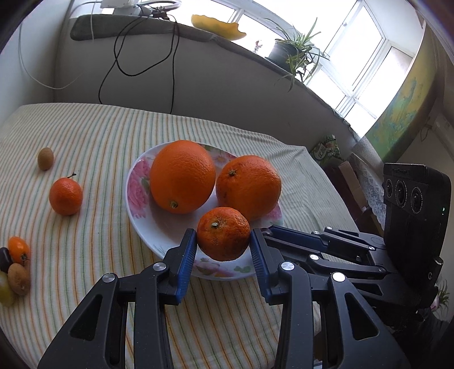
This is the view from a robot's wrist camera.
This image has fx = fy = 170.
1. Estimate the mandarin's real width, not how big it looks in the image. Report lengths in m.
Around 0.036 m.
